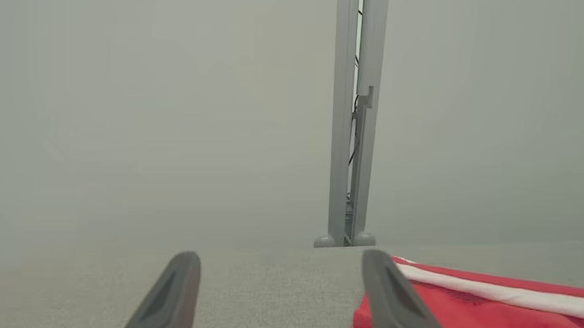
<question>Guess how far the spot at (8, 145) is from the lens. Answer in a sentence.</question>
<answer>The camera sees the spot at (8, 145) at a depth of 63.5 centimeters.</answer>
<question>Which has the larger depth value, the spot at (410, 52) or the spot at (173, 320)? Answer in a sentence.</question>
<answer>Between the spot at (410, 52) and the spot at (173, 320), the more distant from the lens is the spot at (410, 52).</answer>
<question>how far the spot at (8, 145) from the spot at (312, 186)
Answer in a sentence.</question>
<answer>The spot at (8, 145) and the spot at (312, 186) are 48.5 centimeters apart.</answer>
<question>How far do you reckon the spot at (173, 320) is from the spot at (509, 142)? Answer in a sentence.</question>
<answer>The real-world distance between the spot at (173, 320) and the spot at (509, 142) is approximately 72.6 centimeters.</answer>
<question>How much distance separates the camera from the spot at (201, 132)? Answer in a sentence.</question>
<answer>The range from the camera to the spot at (201, 132) is 65.1 centimeters.</answer>
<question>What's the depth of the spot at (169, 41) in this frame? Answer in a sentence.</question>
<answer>From the viewpoint of this photo, the spot at (169, 41) is 61.4 centimeters away.</answer>
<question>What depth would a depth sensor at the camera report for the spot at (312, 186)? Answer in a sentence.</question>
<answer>The spot at (312, 186) lies at roughly 68.8 centimeters from the camera.</answer>
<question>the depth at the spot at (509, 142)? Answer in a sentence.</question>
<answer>From the lens, the spot at (509, 142) is about 68.8 centimeters away.</answer>
